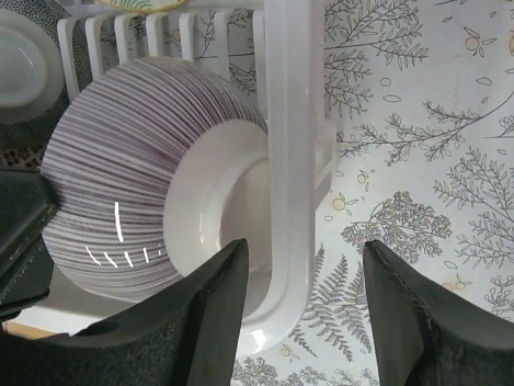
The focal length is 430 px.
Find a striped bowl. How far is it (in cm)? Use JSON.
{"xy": [132, 128], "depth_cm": 15.8}
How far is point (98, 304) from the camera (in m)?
0.23
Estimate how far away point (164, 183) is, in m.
0.16
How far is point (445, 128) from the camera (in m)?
0.28
